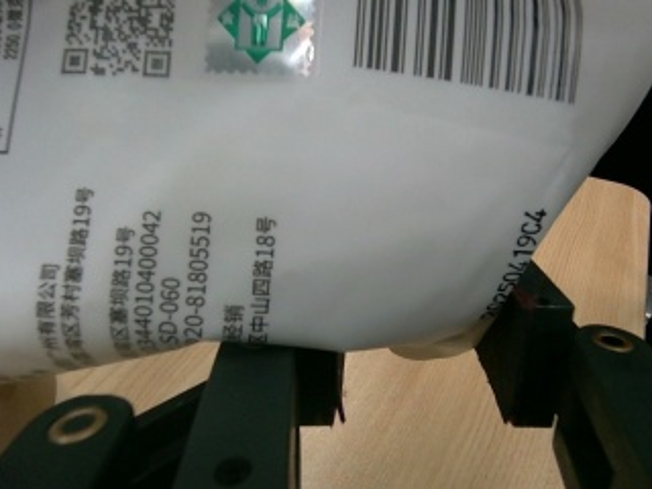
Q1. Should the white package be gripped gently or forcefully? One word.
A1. Gently

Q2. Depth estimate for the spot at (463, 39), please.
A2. approximately 0.060 metres

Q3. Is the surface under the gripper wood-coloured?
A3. Yes, the surface is a light wood colour.

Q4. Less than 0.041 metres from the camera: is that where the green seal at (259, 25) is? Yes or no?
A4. no

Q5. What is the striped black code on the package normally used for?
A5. It is scanned to identify the product.

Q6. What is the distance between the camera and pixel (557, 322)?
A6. approximately 0.069 metres

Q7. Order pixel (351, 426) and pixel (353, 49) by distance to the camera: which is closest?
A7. pixel (353, 49)

